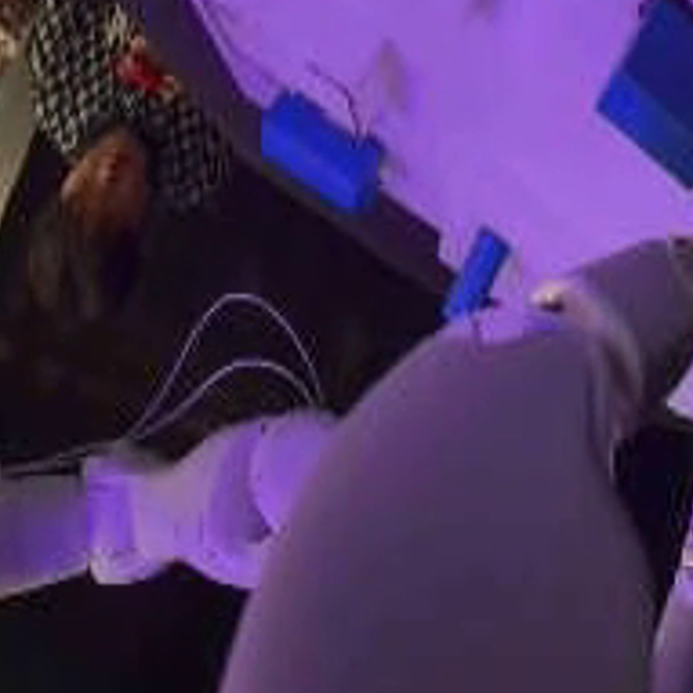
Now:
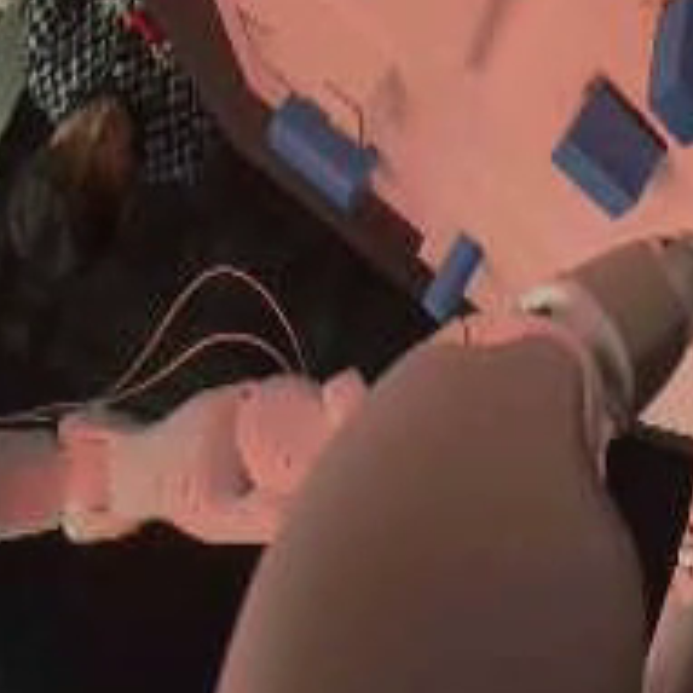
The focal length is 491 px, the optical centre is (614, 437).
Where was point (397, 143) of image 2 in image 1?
[401, 128]
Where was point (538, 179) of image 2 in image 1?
[578, 148]
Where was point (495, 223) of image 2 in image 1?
[524, 209]
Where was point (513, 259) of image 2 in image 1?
[545, 250]
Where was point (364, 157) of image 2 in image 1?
[366, 152]
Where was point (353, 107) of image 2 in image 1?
[344, 91]
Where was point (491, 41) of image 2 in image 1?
out of view
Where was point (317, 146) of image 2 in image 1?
[313, 146]
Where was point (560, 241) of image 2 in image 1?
[605, 224]
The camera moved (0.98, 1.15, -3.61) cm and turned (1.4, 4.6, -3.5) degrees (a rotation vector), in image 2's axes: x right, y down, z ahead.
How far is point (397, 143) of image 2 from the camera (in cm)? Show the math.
Same point in image 1: (401, 128)
Lens distortion: too large to triangulate
Estimated depth ≈ 21.3 cm
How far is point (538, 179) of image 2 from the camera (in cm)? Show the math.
Same point in image 1: (578, 148)
Lens distortion: too large to triangulate
Estimated depth ≈ 17.1 cm
